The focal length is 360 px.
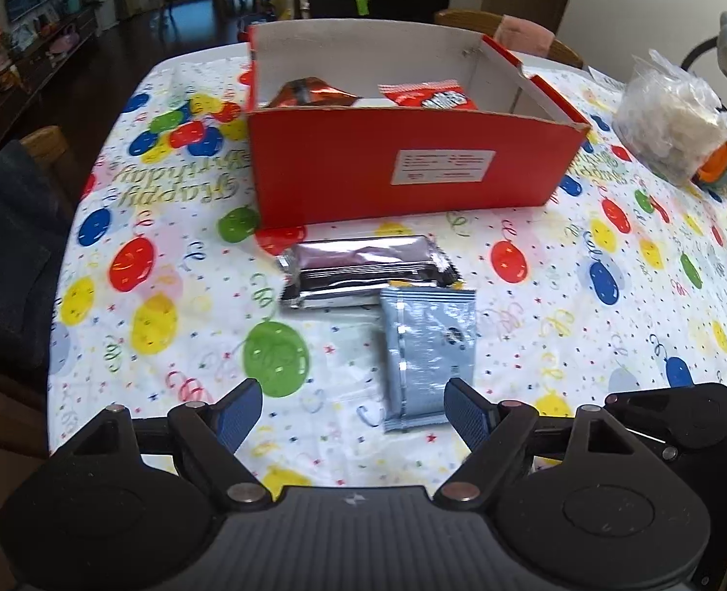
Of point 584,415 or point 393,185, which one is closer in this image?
point 584,415

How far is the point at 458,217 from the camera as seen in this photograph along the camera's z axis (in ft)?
1.016

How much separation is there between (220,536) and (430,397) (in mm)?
174

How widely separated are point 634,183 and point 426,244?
0.392 metres

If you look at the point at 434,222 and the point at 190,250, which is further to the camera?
the point at 434,222

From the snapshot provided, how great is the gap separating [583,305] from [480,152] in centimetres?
15.8

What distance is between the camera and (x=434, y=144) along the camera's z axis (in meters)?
0.238

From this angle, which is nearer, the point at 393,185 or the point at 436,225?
the point at 393,185

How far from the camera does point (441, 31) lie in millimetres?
343

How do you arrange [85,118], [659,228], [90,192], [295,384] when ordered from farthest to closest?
1. [85,118]
2. [659,228]
3. [90,192]
4. [295,384]

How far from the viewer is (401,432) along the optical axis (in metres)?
0.213

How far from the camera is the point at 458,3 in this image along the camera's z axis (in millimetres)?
1680

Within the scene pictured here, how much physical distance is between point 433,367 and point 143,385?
0.188m

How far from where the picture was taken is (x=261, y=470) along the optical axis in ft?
0.629

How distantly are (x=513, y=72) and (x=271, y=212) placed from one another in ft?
0.983

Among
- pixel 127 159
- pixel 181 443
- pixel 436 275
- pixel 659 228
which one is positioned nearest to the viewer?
pixel 181 443

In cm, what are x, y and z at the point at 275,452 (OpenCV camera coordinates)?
(-5.1, 9.3, 19.8)

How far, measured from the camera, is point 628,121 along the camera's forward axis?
1.464 ft

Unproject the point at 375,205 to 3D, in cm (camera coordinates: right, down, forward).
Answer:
(1.0, -7.1, 28.5)

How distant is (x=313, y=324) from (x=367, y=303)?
39 mm

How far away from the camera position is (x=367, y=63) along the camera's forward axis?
1.196 feet

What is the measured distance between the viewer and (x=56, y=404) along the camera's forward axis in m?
0.186

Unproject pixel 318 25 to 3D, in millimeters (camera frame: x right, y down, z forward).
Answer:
(-47, -292, 313)
